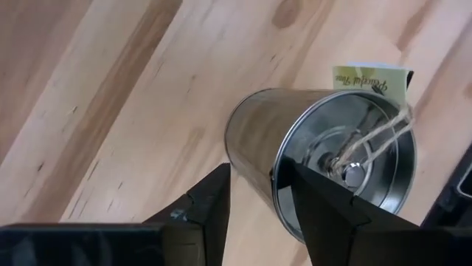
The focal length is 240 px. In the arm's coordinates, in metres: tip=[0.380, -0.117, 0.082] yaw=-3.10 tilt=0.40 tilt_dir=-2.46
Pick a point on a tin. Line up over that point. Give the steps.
Tin: pixel (324, 156)
Where the gripper would land: (259, 177)
Error right in the image ≈ 0.029 m
Error up in the image ≈ 0.009 m
Image right, in the arm's axes = (cos(yaw), sin(yaw)) = (cos(-3.10), sin(-3.10)) = (-0.999, -0.042)
Image up, in the arm's axes = (-sin(yaw), cos(yaw)) = (0.042, -0.999)
Move = error right × image right + error up × image up = 0.029 × (-0.999, -0.042) + 0.009 × (0.042, -0.999) = (-0.029, -0.010) m
New position = tip + move = (0.380, -0.117) + (-0.029, -0.010) = (0.351, -0.127) m
Distance to move = √((-0.029)² + (-0.010)²) = 0.031 m
Lined up before moving (within 0.02 m)? 0.031 ≥ 0.02, so no
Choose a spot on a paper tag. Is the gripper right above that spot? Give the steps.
Paper tag: pixel (369, 77)
Where the gripper would land: (259, 177)
Error right in the image ≈ 0.071 m
Error up in the image ≈ 0.048 m
Image right, in the arm's axes = (cos(yaw), sin(yaw)) = (cos(-3.10), sin(-3.10)) = (-0.999, -0.042)
Image up, in the arm's axes = (-sin(yaw), cos(yaw)) = (0.042, -0.999)
Move = error right × image right + error up × image up = 0.071 × (-0.999, -0.042) + 0.048 × (0.042, -0.999) = (-0.069, -0.051) m
New position = tip + move = (0.380, -0.117) + (-0.069, -0.051) = (0.311, -0.168) m
Distance to move = √((-0.069)² + (-0.051)²) = 0.086 m
Lined up (within 0.02 m)? 0.086 ≥ 0.02, so no
